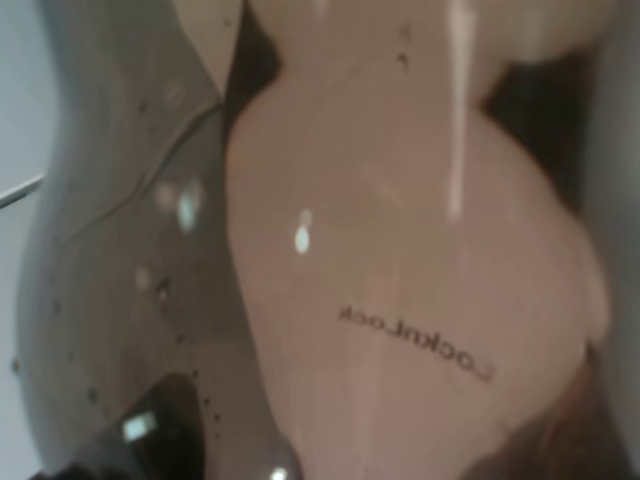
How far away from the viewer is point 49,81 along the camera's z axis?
0.453 m

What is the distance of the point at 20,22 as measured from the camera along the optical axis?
45.6 cm
